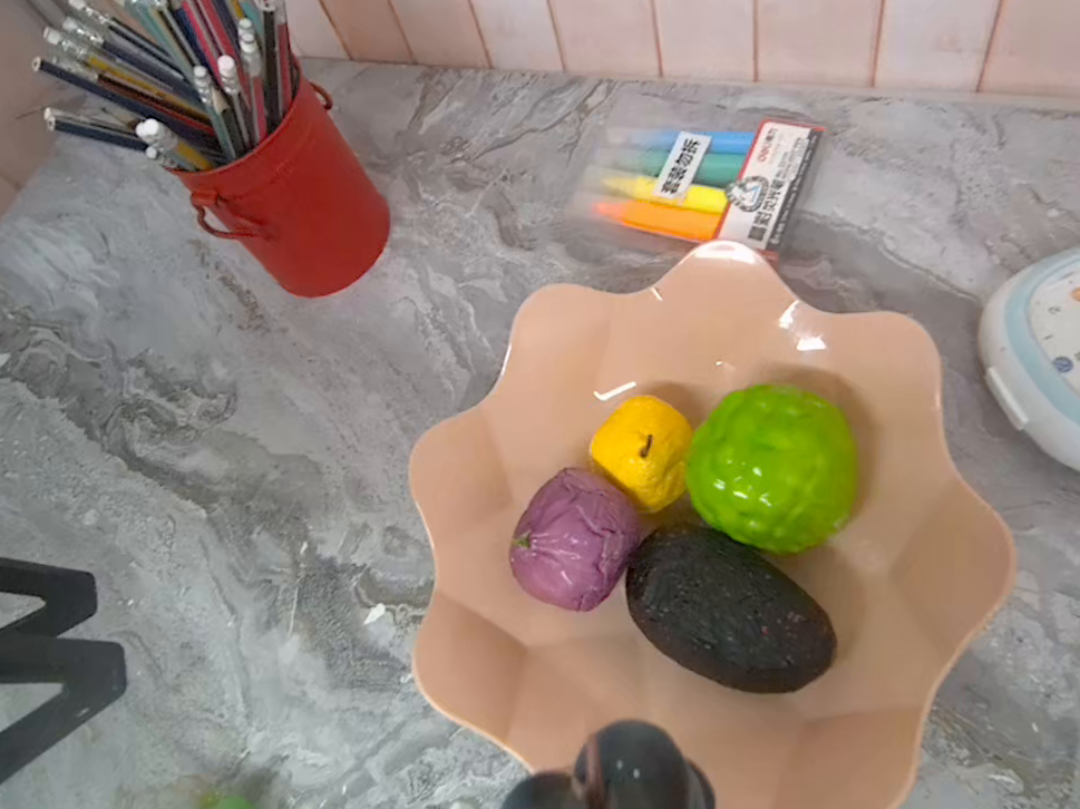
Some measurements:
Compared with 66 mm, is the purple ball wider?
No

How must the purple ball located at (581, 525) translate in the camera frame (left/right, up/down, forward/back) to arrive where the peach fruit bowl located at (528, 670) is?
23 mm left, then 63 mm down, then 17 mm forward

